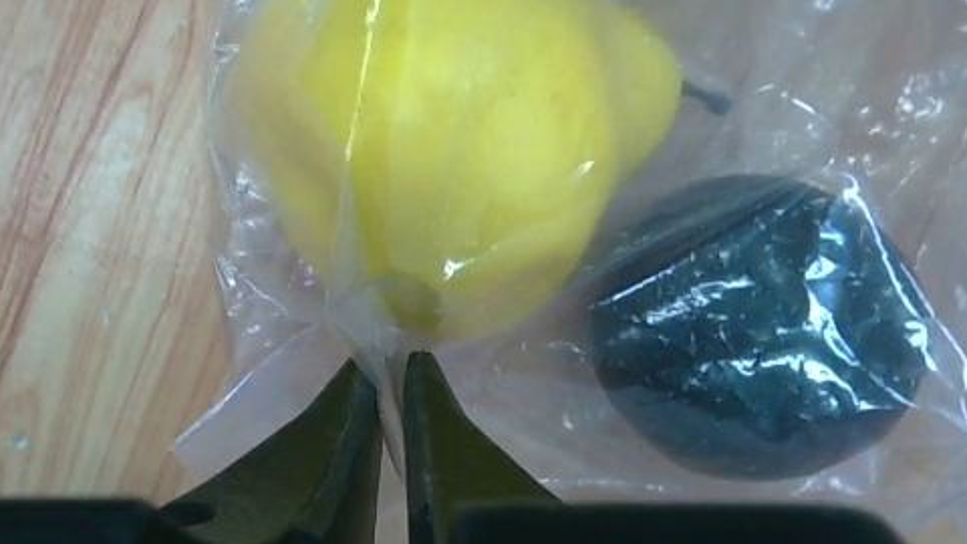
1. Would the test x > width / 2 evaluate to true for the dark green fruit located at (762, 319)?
yes
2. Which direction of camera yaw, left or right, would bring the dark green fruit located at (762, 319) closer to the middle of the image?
right
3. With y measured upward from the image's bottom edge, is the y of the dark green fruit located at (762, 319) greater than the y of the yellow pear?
no
